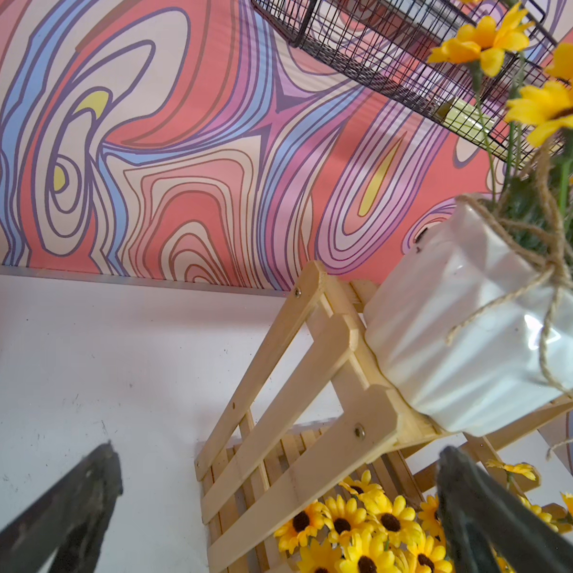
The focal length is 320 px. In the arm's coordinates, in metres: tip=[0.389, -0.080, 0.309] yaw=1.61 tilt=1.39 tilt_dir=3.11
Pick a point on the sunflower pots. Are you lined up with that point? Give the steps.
Sunflower pots: pixel (476, 336)
Going straight down, the gripper lands: below the picture
Gap right in the picture ~ 0.075 m
Gap up in the picture ~ 0.045 m
Picture right, in the arm's axes = (cos(yaw), sin(yaw)) = (cos(1.61), sin(1.61)) = (-0.039, 0.999)
Picture up, in the arm's axes = (-sin(yaw), cos(yaw)) = (-0.999, -0.039)
Move = gap right * picture right + gap up * picture up = 0.075 * (-0.039, 0.999) + 0.045 * (-0.999, -0.039) = (-0.048, 0.073) m
Target = tip + move = (0.389, -0.080) + (-0.048, 0.073) = (0.341, -0.007) m
Length of the move = sqrt((-0.048)**2 + 0.073**2) = 0.087 m
Lined up (within 0.02 m)? 0.087 >= 0.02, so no
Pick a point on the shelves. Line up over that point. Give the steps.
Shelves: pixel (381, 411)
Going straight down, the gripper lands: below the picture
Gap right in the picture ~ 0.053 m
Gap up in the picture ~ 0.032 m
Picture right, in the arm's axes = (cos(yaw), sin(yaw)) = (cos(1.61), sin(1.61)) = (-0.039, 0.999)
Picture up, in the arm's axes = (-sin(yaw), cos(yaw)) = (-0.999, -0.039)
Move = gap right * picture right + gap up * picture up = 0.053 * (-0.039, 0.999) + 0.032 * (-0.999, -0.039) = (-0.034, 0.052) m
Target = tip + move = (0.389, -0.080) + (-0.034, 0.052) = (0.355, -0.028) m
Length of the move = sqrt((-0.034)**2 + 0.052**2) = 0.062 m
Lined up already (within 0.02 m)? 0.062 >= 0.02, so no
